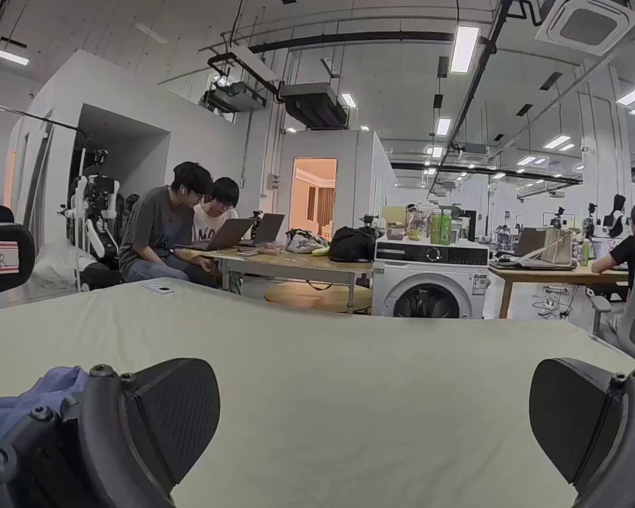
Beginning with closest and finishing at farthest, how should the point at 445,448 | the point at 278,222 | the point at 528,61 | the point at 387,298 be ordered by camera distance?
the point at 445,448 < the point at 387,298 < the point at 278,222 < the point at 528,61

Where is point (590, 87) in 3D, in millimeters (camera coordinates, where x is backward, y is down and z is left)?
(-3287, -3723, -6018)

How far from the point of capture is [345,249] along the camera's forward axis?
4.442 ft

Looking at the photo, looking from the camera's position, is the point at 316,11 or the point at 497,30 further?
the point at 316,11

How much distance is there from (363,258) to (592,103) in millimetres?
6950

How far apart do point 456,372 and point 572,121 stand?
8.323 m

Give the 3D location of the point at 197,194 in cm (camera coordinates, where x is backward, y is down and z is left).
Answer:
(-159.0, -33.8, 74.3)

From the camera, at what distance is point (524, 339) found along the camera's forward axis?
2.402 ft

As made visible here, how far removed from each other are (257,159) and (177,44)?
4108 millimetres

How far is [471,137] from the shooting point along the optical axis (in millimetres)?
7271

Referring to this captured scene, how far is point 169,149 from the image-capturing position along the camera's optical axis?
453.3cm

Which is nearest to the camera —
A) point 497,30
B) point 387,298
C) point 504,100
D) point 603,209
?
point 387,298

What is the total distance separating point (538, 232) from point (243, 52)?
4442mm

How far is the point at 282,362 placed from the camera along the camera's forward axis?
691 millimetres

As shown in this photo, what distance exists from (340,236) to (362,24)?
17.607ft

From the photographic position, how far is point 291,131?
644.6cm

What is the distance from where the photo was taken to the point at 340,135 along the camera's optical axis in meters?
6.149

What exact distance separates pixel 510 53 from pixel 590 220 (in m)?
4.281

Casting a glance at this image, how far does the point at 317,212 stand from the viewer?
683.2 centimetres

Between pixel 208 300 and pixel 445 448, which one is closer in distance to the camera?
pixel 445 448

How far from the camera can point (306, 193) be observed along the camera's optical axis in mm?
6792

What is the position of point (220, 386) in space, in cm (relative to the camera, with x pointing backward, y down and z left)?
(-55.0, 28.6, 21.9)

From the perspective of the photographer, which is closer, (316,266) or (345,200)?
(316,266)
